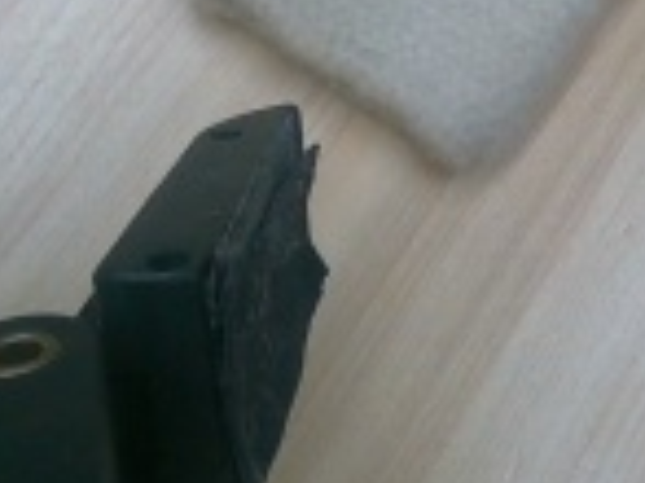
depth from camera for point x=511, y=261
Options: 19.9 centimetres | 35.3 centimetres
19.9 centimetres

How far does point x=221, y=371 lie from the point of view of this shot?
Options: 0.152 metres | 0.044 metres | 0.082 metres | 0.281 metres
0.082 metres

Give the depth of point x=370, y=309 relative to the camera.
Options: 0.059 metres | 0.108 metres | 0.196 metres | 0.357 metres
0.196 metres

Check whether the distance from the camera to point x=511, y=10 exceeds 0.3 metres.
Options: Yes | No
No

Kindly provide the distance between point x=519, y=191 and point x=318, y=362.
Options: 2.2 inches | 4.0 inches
2.2 inches

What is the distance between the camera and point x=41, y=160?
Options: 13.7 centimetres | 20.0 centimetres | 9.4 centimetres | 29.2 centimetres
20.0 centimetres

